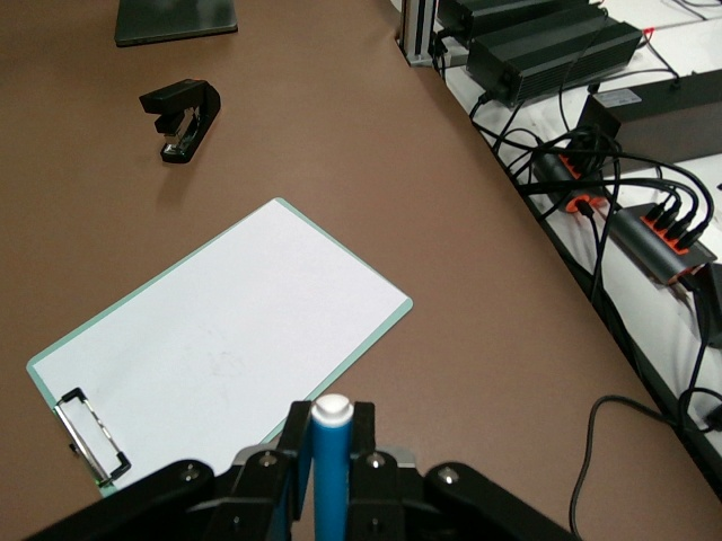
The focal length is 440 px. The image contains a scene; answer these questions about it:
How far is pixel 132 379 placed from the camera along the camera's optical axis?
1.306 ft

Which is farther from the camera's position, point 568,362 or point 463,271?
point 463,271

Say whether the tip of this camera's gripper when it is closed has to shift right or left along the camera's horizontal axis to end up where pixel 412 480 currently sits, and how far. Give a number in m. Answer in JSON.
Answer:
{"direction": "right", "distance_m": 0.024}

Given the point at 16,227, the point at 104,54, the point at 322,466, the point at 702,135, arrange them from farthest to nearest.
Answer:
the point at 104,54, the point at 702,135, the point at 16,227, the point at 322,466

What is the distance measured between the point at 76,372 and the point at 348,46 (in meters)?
0.64

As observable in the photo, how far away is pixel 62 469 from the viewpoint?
0.35 m

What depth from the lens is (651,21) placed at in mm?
812

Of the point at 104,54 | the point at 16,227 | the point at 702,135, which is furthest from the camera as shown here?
the point at 104,54

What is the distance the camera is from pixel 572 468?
1.158ft

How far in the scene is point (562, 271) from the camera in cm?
46.9

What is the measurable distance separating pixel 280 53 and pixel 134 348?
21.87 inches

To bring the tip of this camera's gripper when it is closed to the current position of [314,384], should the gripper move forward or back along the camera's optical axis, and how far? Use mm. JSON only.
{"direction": "forward", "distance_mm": 231}

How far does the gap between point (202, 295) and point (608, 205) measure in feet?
1.57

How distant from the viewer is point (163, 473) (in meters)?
0.11

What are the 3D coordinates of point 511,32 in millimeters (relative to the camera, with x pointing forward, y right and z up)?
(676, 231, 376)

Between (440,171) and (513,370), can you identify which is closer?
(513,370)

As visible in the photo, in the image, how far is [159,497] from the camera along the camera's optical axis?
0.10m

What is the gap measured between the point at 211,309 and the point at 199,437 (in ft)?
0.42

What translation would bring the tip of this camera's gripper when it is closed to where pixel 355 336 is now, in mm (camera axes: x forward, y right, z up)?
(260, 3, -2)

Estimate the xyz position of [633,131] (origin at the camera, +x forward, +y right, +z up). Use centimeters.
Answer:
(51.3, 32.0, 16.8)

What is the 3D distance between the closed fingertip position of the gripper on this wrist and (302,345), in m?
0.26

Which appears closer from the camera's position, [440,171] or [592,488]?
[592,488]

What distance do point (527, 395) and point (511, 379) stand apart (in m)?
0.02

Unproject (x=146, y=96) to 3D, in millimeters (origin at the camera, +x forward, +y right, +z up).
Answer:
(512, -257, 209)

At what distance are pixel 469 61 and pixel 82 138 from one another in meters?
0.59

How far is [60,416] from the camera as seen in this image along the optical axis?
372 mm

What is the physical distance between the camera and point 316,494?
159 millimetres
